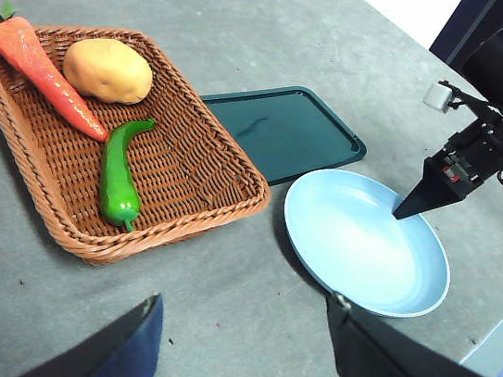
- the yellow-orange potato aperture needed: 64 mm.
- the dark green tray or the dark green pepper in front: The dark green pepper.
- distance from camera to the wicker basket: 402 mm.
